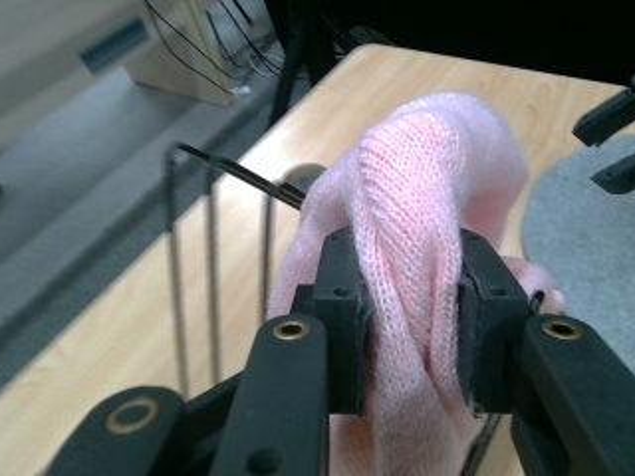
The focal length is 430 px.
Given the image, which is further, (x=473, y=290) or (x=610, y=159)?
(x=610, y=159)

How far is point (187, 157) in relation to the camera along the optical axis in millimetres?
1461

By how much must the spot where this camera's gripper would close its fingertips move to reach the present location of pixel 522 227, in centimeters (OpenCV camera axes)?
(14.2, -1.6, 21.4)

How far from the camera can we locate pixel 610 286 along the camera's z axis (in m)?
0.282

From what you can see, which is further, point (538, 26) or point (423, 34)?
point (423, 34)

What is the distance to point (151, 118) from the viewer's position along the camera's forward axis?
165.9cm

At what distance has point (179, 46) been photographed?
4.767 ft

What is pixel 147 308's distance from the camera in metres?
0.365

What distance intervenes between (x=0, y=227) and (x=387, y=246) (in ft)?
5.478

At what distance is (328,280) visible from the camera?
8.2 cm

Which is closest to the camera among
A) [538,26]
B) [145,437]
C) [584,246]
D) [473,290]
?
[145,437]

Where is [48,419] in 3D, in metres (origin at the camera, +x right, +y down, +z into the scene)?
(-0.189, 0.129, 0.322)

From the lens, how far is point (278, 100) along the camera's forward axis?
1359 mm

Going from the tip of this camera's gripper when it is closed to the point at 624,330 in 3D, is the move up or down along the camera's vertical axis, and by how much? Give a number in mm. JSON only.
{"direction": "down", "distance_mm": 53}

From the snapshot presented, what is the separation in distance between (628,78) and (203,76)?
4.362 feet

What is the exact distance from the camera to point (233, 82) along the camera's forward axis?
5.536ft

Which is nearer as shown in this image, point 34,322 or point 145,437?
point 145,437

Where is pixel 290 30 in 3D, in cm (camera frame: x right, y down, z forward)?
(-7.8, -62.1, 129.9)

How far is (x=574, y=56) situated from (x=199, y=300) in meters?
1.254

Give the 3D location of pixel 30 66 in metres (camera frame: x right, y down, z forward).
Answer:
(-0.694, -0.418, 1.111)

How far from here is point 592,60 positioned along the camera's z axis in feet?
3.656

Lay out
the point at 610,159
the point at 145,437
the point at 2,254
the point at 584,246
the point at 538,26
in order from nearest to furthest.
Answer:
the point at 145,437 < the point at 584,246 < the point at 610,159 < the point at 538,26 < the point at 2,254

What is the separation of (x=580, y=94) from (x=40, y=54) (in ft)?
3.982

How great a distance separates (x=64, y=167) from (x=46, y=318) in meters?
0.632

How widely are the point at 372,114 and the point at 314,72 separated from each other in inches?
40.53

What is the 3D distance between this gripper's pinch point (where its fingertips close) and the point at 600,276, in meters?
0.253

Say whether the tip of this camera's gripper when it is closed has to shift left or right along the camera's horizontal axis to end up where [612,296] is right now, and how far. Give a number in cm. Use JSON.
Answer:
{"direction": "right", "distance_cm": 18.3}
